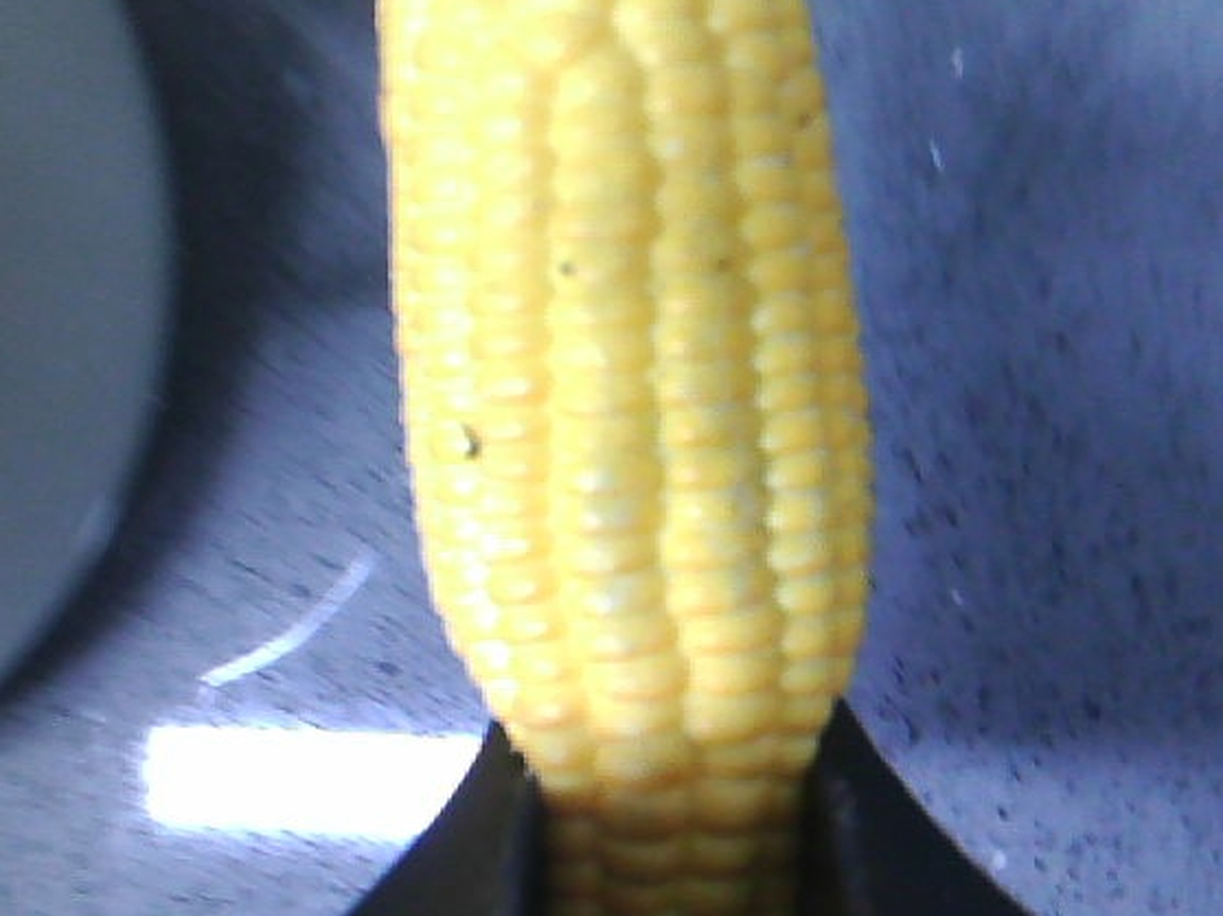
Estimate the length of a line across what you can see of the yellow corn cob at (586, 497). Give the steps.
Actual size: about 4.1 cm
Opposite edges: (418, 509), (866, 478)
Size in the image = sqrt((866 - 418)^2 + (509 - 478)^2) = 449 px
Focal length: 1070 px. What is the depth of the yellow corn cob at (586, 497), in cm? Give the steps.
Depth = focal length * actual size / size in the image = 1070 * 4.1 / 449 = 9.8 cm
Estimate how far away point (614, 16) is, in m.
0.088
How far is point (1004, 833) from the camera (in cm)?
21.8
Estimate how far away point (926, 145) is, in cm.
22.5
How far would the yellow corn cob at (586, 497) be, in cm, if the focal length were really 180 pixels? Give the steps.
Depth = focal length * actual size / size in the image = 180 * 4.1 / 449 = 1.6 cm
